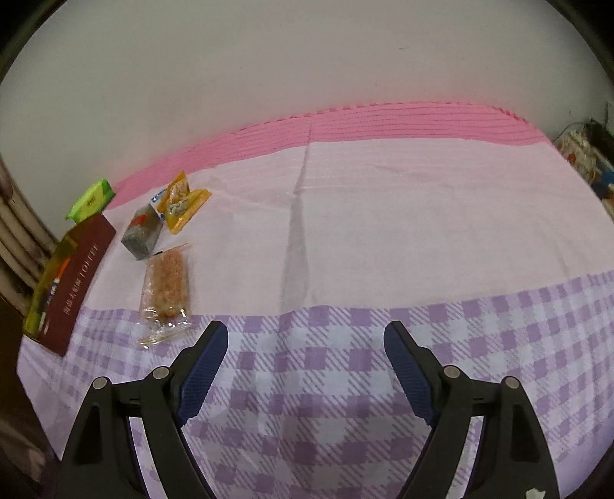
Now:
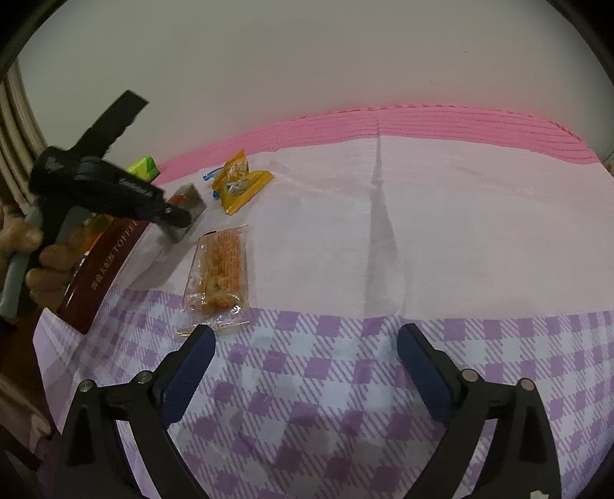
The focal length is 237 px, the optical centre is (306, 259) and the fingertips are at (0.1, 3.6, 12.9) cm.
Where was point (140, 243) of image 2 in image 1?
[101, 268]
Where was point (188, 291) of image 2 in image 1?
[142, 306]
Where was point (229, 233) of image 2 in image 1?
[173, 252]
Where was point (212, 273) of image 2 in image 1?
[160, 289]
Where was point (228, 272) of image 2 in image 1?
[172, 286]
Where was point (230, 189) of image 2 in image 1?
[172, 210]
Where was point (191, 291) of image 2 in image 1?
[145, 306]
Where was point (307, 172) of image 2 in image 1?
[240, 187]
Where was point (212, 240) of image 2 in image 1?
[159, 259]
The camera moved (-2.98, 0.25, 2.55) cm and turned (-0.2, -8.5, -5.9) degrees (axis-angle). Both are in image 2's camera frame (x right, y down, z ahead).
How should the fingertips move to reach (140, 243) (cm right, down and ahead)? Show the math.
Same point in image 1: (101, 268)
Lens distortion: too large to triangulate
Depth by eye: about 26.4 cm
Right of the camera: about -22.5 cm
Down from the camera: about -2.2 cm
From the fingertips = (right, down, depth) - fingertips = (-22.5, -2.2, 26.4) - (0.1, 3.6, 12.9) = (-22.6, -5.8, 13.5) cm
Would the fingertips close on that exact spot? no
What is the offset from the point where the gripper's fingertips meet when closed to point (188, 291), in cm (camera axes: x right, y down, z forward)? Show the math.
Same point in image 1: (142, 306)
Lens distortion: too large to triangulate
Depth by eye: about 15.8 cm
Right of the camera: about -8.7 cm
Down from the camera: about 2.3 cm
From the fingertips = (right, down, depth) - fingertips = (-8.7, 2.3, 15.8) - (0.1, 3.6, 12.9) = (-8.8, -1.3, 2.9) cm
Would the fingertips close on that exact spot? no
